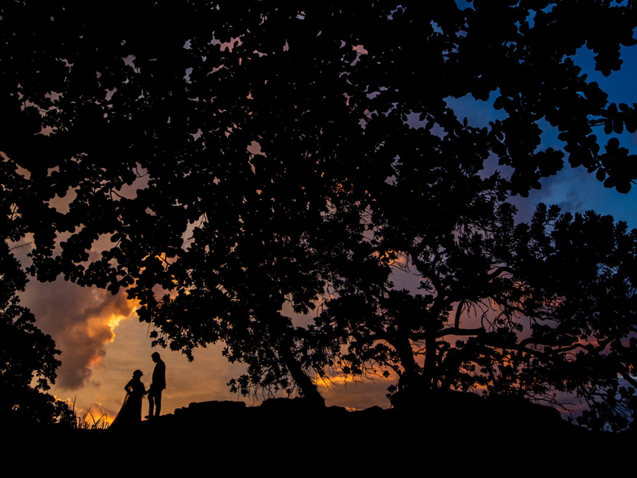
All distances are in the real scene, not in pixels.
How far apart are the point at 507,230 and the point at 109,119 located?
11.8 meters

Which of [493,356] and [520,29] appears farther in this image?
[493,356]

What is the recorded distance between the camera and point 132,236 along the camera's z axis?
17.5ft

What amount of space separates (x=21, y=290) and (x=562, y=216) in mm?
18202

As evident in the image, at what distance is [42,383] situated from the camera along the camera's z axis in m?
19.0

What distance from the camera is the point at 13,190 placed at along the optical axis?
5.79 m

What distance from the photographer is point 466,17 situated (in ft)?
12.5

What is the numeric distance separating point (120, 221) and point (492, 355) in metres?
11.9

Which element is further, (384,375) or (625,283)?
(384,375)

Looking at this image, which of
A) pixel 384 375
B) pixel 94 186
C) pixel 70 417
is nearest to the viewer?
pixel 94 186

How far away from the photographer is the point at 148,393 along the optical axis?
1040 centimetres

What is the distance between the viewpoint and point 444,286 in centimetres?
866

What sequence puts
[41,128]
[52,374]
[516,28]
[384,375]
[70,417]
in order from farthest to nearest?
[52,374] → [384,375] → [70,417] → [41,128] → [516,28]

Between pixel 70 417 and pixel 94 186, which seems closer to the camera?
pixel 94 186

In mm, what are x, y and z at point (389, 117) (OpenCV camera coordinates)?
(1077, -1867, 4926)

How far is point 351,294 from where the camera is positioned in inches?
476

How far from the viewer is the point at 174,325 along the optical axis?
23.2 ft

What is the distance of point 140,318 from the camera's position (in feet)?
18.6

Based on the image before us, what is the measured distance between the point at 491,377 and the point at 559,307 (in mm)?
3383

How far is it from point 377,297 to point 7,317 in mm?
20181

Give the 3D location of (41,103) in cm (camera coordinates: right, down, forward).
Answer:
(-567, -275, 628)

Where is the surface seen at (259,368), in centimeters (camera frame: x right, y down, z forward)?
(-262, 564, 1380)

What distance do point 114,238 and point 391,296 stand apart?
6610mm
